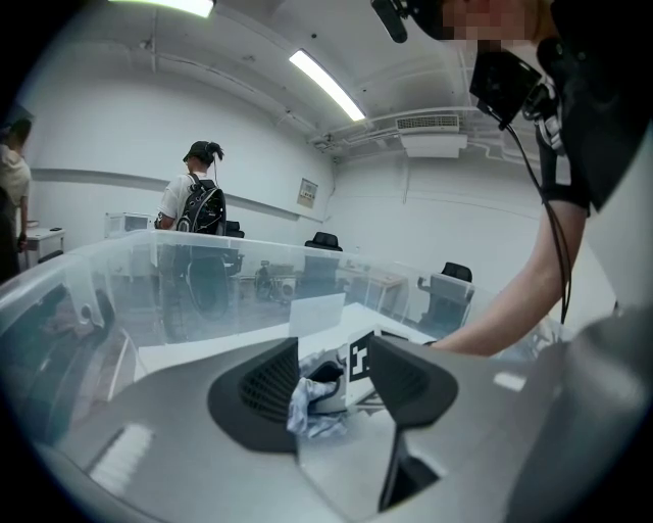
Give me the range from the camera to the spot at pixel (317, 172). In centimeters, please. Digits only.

308

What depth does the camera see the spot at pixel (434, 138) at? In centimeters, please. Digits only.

154

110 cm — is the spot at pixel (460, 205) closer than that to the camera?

no

